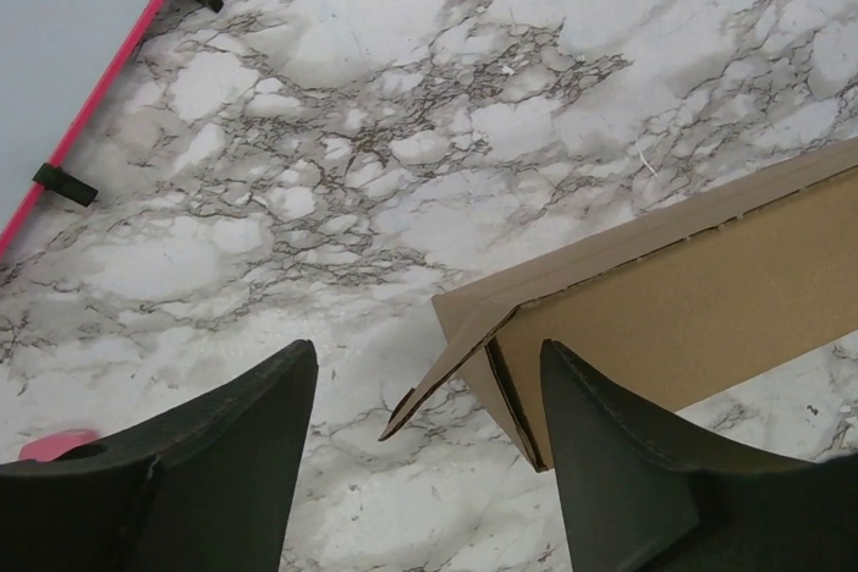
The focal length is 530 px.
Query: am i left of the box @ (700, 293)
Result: yes
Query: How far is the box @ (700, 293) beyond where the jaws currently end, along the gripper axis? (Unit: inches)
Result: About 1.3 inches.
